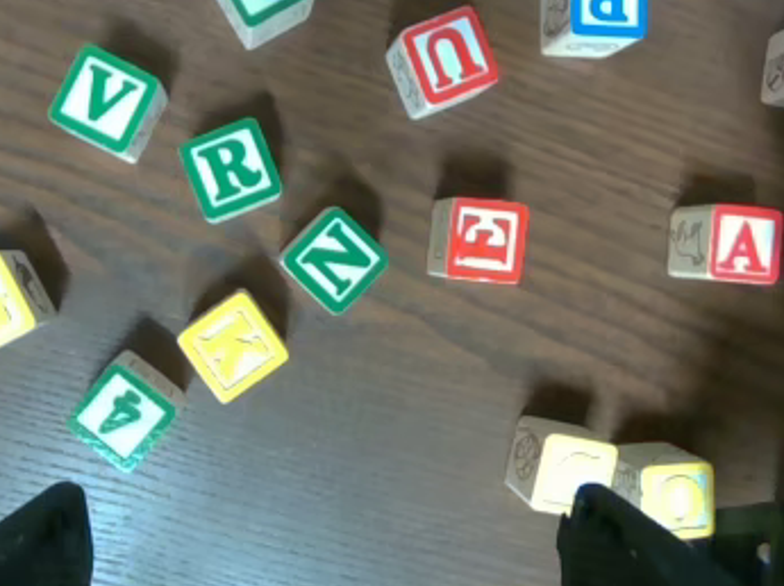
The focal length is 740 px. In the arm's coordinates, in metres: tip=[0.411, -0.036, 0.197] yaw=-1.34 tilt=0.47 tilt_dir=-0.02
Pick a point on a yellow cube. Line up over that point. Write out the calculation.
Yellow cube: at (232, 346)
Going straight down, the gripper lands at: (257, 359)
Gap right in the image ≈ -0.009 m
Gap up in the image ≈ 0.004 m
Image right, in the arm's axes = (cos(yaw), sin(yaw)) = (cos(-1.34), sin(-1.34)) = (0.229, -0.973)
Image up, in the arm's axes = (-sin(yaw), cos(yaw)) = (0.973, 0.229)
Move = gap right × image right + gap up × image up = -0.009 × (0.229, -0.973) + 0.004 × (0.973, 0.229) = (0.002, 0.010) m
Target = tip + move = (0.411, -0.036) + (0.002, 0.010) = (0.413, -0.026) m
Distance to move = √(0.002² + 0.010²) = 0.010 m
Lined up before the move (within 0.02 m)? 0.010 < 0.02, so yes
